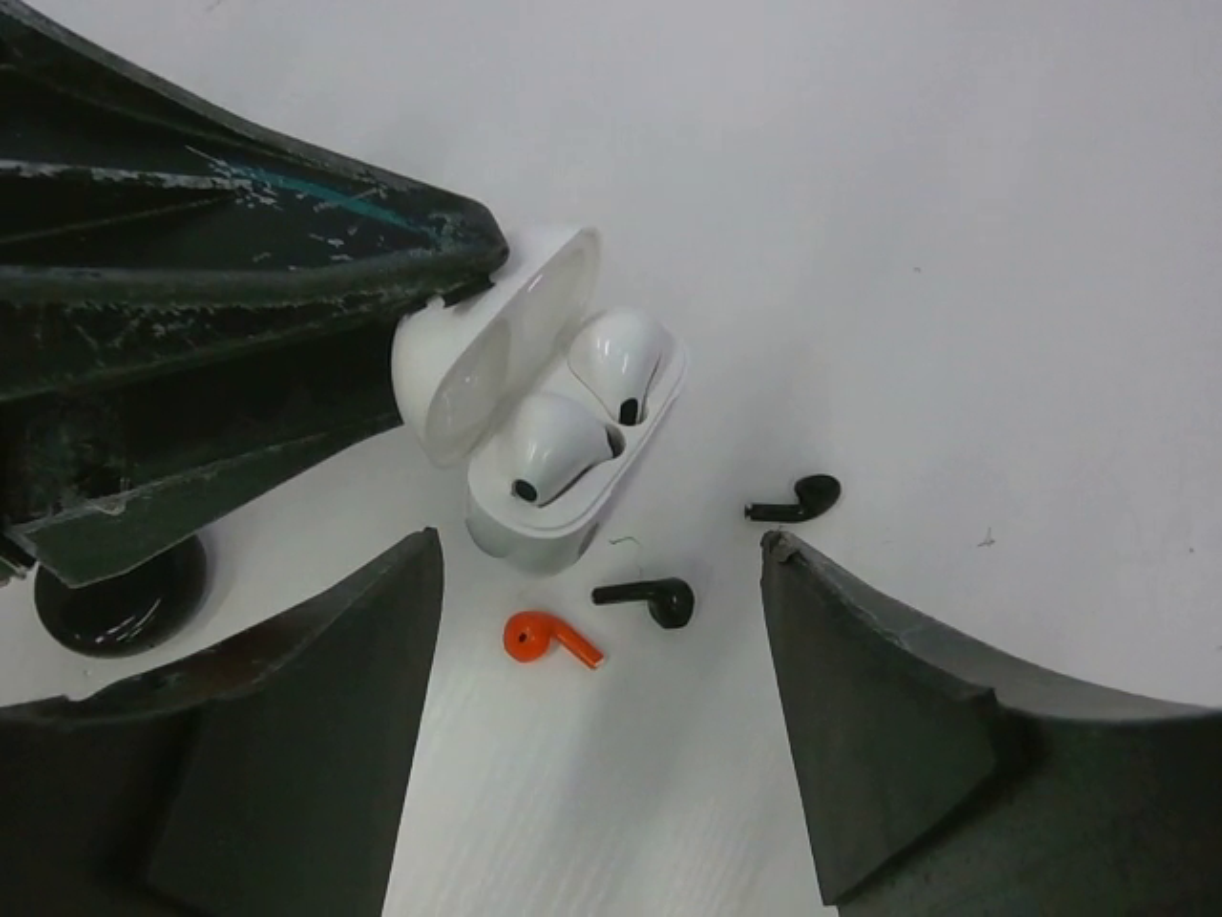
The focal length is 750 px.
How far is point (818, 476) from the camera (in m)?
0.25
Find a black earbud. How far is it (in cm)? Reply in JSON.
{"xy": [816, 491], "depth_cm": 24.8}
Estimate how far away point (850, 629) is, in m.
0.09
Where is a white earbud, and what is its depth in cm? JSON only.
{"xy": [617, 354], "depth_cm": 10.4}
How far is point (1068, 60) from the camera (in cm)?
32.1
